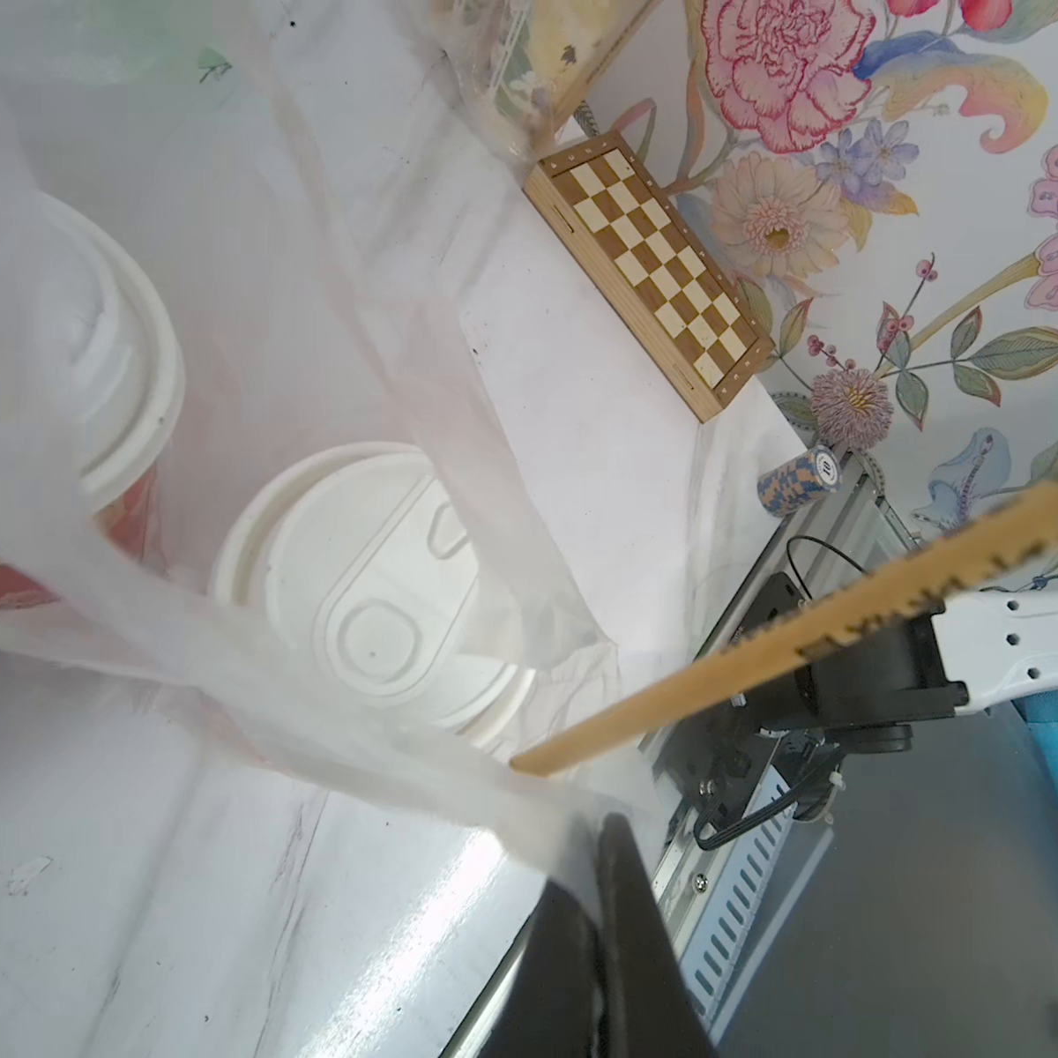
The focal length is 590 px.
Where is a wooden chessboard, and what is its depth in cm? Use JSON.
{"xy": [604, 207], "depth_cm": 50.2}
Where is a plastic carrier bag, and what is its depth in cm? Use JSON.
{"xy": [87, 314], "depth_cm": 14.0}
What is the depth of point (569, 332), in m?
0.47
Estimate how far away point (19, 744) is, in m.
0.23
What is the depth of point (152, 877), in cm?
24.3
